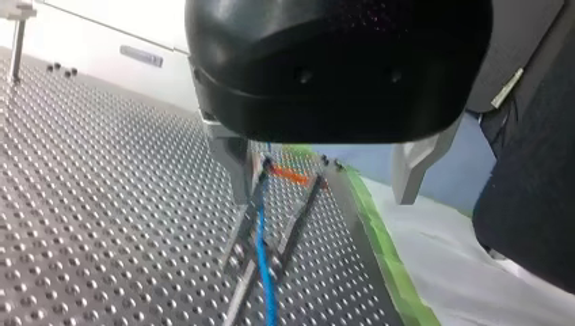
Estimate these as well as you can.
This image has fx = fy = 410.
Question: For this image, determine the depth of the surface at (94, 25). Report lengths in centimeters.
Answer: The camera is 117.2 cm from the surface at (94, 25).

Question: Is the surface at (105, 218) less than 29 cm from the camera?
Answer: No.

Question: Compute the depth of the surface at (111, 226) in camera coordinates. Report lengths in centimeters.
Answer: Around 38.0 cm.

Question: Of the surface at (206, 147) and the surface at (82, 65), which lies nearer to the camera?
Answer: The surface at (206, 147) is closer.

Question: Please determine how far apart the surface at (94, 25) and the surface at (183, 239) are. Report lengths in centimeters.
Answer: My estimate is 101.9 cm.

